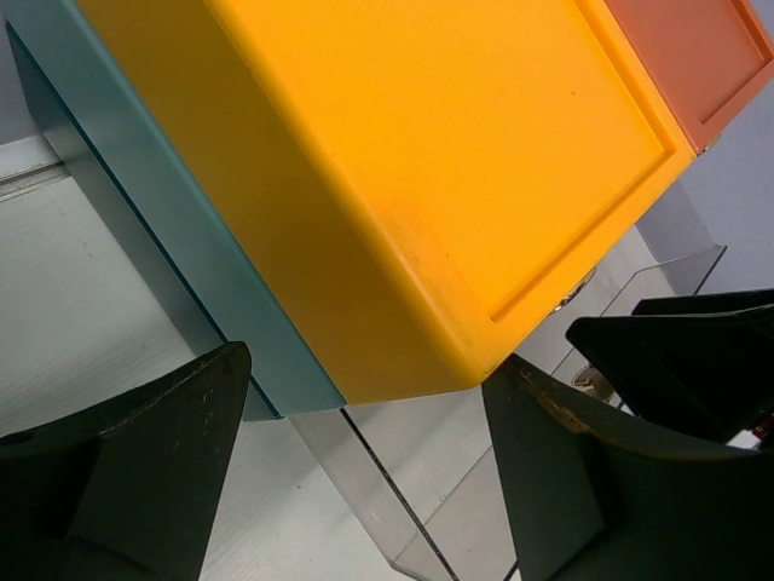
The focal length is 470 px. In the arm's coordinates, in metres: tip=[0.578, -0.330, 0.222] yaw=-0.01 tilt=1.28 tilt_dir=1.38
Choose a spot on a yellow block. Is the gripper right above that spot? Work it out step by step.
Yellow block: at (423, 166)
Going straight down, the gripper lands at: (364, 352)
Offset right in the picture ~ -0.006 m (measured in the arm's xy plane; from this camera angle, the point appears right of the landing spot)
Offset up in the picture ~ 0.041 m
Picture right, in the arm's axes = (cos(yaw), sin(yaw)) = (cos(-0.01), sin(-0.01)) = (1.000, -0.010)
Picture up, in the arm's axes = (-sin(yaw), cos(yaw)) = (0.010, 1.000)
Move = offset right * picture right + offset up * picture up = -0.006 * (1.000, -0.010) + 0.041 * (0.010, 1.000) = (-0.006, 0.041) m
Target = tip + move = (0.578, -0.330) + (-0.006, 0.041) = (0.572, -0.289) m
Length of the move = sqrt((-0.006)**2 + 0.041**2) = 0.041 m
Lined up (within 0.02 m)? 0.041 >= 0.02, so no
